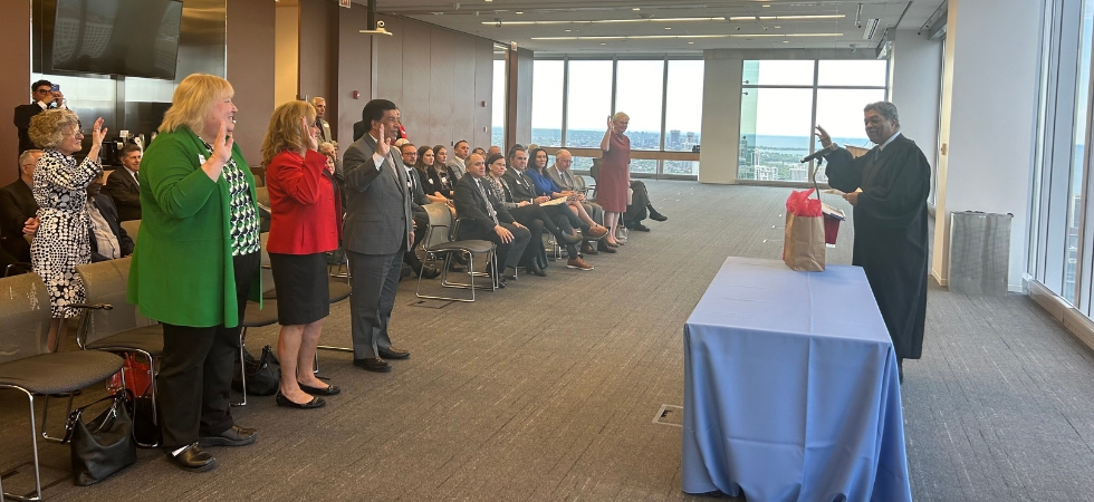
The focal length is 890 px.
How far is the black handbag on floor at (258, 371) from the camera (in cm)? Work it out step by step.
Opposite edges: (267, 345), (267, 396)
Actual size ~ 26.3 cm
Apparent size = 396 - 345 = 51 px
Depth = focal length * actual size / apparent size = 890 * 26.3 / 51 = 459.0 cm
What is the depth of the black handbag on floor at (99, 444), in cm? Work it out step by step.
Opposite edges: (104, 397), (104, 480)
Actual size ~ 32.4 cm
Apparent size = 480 - 397 = 83 px
Depth = focal length * actual size / apparent size = 890 * 32.4 / 83 = 347.4 cm
